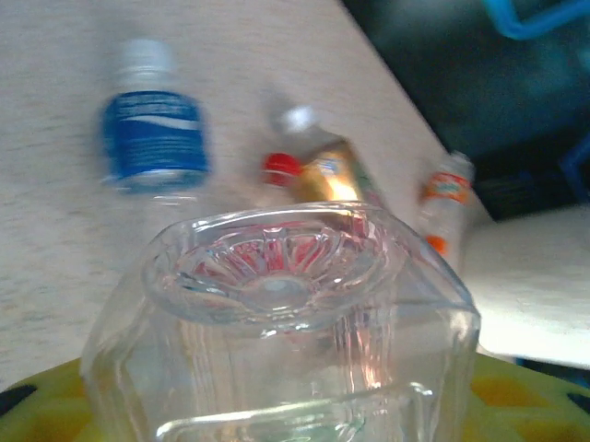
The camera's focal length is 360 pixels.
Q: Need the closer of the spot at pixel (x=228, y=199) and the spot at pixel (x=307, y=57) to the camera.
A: The spot at pixel (x=228, y=199).
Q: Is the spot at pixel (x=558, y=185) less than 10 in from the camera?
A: No.
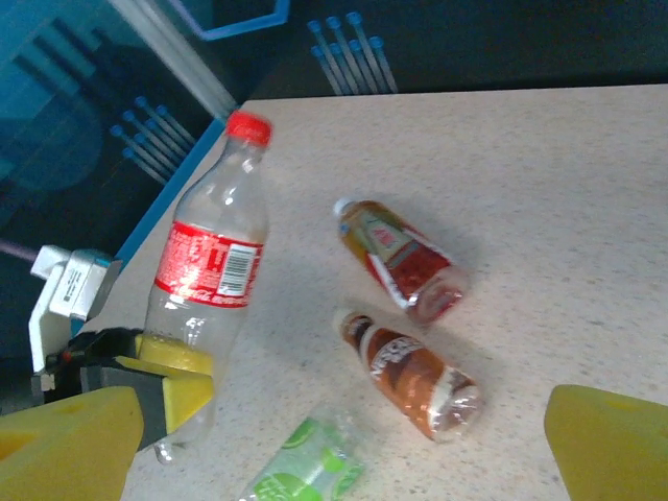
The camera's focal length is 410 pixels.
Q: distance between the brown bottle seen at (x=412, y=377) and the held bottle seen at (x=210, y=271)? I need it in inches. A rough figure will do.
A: 7 in.
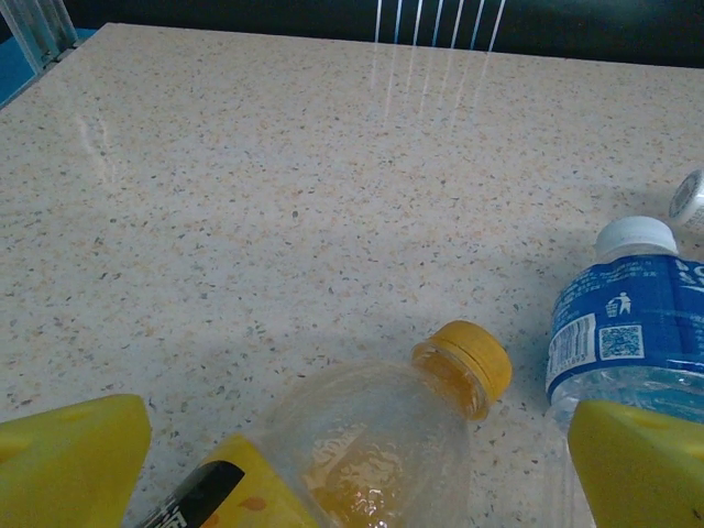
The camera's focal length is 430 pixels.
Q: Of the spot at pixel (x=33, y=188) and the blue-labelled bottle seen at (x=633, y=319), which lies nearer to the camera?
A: The blue-labelled bottle seen at (x=633, y=319).
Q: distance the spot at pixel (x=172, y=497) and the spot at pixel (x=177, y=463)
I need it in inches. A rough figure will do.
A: 2 in.
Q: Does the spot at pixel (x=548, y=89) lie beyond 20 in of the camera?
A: No.
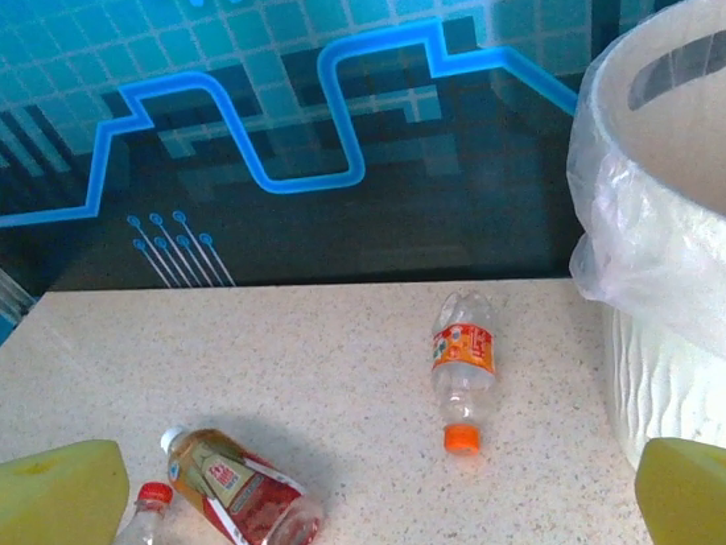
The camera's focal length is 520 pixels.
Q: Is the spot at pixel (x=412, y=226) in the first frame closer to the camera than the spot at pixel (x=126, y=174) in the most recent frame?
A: Yes.
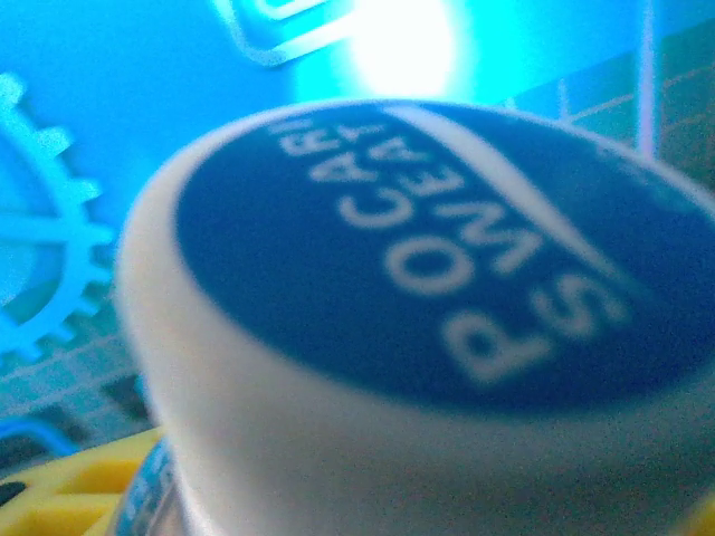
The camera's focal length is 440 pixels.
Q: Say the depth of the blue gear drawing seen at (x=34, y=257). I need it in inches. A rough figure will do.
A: 13 in.
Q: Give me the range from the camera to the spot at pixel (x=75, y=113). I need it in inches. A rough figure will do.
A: 11 in.
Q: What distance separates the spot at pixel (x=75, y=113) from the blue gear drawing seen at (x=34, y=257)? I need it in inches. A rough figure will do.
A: 5 in.
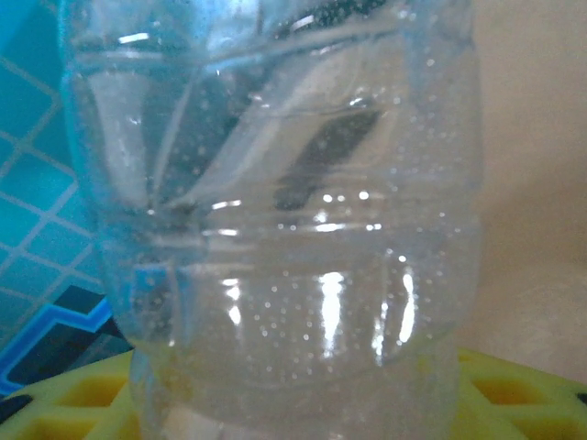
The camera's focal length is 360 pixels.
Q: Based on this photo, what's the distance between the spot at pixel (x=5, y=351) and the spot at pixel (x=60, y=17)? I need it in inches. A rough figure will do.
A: 11 in.
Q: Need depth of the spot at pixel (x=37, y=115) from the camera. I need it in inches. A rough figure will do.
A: 8 in.
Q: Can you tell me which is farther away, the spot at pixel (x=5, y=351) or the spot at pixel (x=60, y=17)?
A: The spot at pixel (x=5, y=351).
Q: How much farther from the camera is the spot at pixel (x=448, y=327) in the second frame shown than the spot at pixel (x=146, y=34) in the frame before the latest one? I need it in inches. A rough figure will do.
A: 5 in.
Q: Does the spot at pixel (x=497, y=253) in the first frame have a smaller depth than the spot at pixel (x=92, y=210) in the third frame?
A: No.
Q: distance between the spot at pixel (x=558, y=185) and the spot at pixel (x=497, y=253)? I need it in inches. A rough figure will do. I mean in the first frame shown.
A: 8 in.
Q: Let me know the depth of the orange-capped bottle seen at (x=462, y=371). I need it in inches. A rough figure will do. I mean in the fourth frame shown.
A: 18 in.
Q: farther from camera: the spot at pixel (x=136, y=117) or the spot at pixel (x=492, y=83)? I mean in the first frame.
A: The spot at pixel (x=492, y=83).
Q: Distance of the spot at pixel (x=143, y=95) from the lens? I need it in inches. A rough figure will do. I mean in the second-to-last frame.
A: 11 in.
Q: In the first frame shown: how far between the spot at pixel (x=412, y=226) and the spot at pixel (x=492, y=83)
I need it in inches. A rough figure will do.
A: 9 in.
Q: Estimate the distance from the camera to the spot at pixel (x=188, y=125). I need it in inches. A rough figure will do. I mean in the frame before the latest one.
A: 11 in.
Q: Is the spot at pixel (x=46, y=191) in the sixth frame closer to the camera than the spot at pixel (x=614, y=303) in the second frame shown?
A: Yes.
